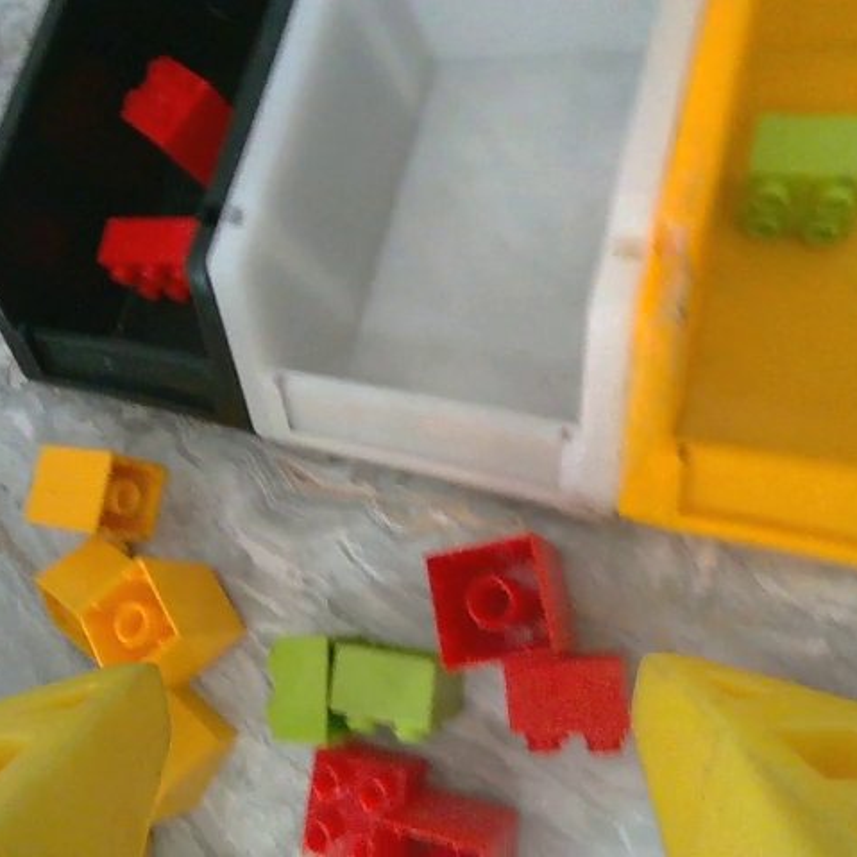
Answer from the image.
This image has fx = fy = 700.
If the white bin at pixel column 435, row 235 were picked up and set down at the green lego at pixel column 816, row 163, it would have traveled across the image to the right.
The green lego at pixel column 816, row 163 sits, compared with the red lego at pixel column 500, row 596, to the right in the photo.
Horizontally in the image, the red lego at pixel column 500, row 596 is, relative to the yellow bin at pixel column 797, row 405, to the left.
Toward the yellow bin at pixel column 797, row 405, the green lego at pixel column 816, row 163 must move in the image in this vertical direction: down.
